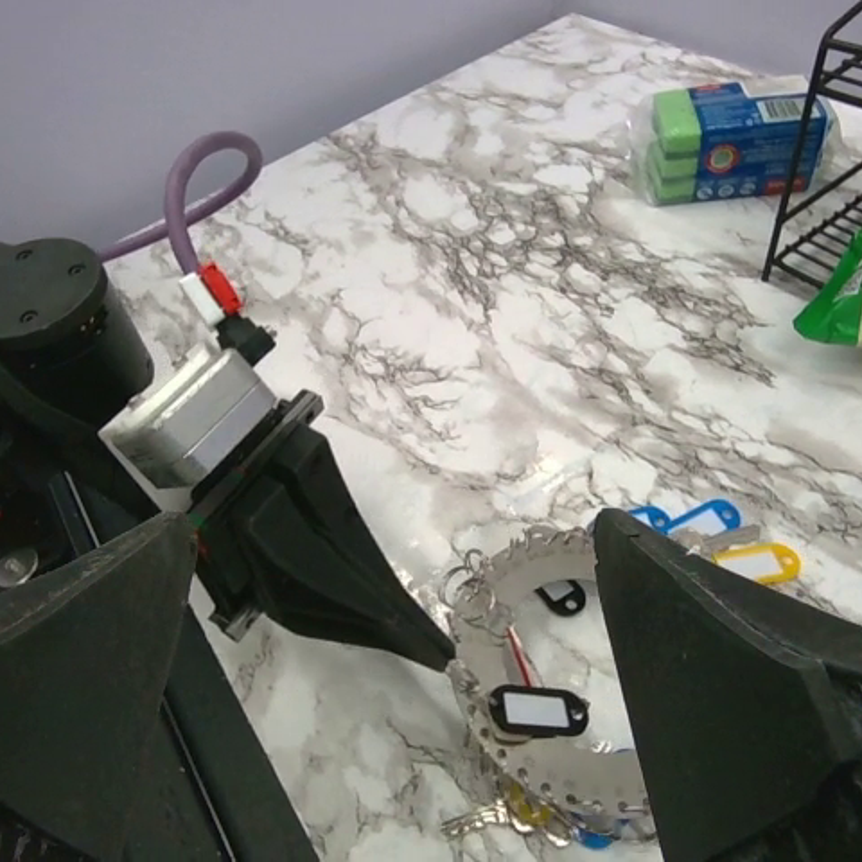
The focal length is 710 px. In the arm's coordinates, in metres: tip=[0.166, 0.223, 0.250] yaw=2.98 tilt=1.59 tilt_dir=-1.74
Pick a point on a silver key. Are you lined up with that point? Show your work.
Silver key: at (491, 816)
Spot straight below the gripper: (493, 810)
Offset right in the image ≈ -0.001 m
Offset up in the image ≈ -0.002 m
Image right, in the arm's axes = (cos(yaw), sin(yaw)) = (cos(2.98), sin(2.98)) = (-0.987, 0.161)
Image up, in the arm's axes = (-sin(yaw), cos(yaw)) = (-0.161, -0.987)
Move = offset right * image right + offset up * image up = -0.001 * (-0.987, 0.161) + (-0.002) * (-0.161, -0.987) = (0.001, 0.002) m
Target = tip + move = (0.166, 0.223) + (0.001, 0.002) = (0.167, 0.225) m
Length of the move = sqrt(0.001^2 + 0.002^2) = 0.002 m
Lined up (within 0.02 m)? 0.002 < 0.02, so yes
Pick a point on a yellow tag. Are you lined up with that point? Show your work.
Yellow tag: at (769, 564)
Spot straight below the gripper: (493, 810)
Offset right in the image ≈ 0.158 m
Offset up in the image ≈ 0.111 m
Image right, in the arm's axes = (cos(yaw), sin(yaw)) = (cos(2.98), sin(2.98)) = (-0.987, 0.161)
Image up, in the arm's axes = (-sin(yaw), cos(yaw)) = (-0.161, -0.987)
Move = offset right * image right + offset up * image up = 0.158 * (-0.987, 0.161) + 0.111 * (-0.161, -0.987) = (-0.174, -0.084) m
Target = tip + move = (0.166, 0.223) + (-0.174, -0.084) = (-0.008, 0.139) m
Length of the move = sqrt((-0.174)^2 + (-0.084)^2) = 0.193 m
Lined up (within 0.02 m)? 0.193 >= 0.02, so no
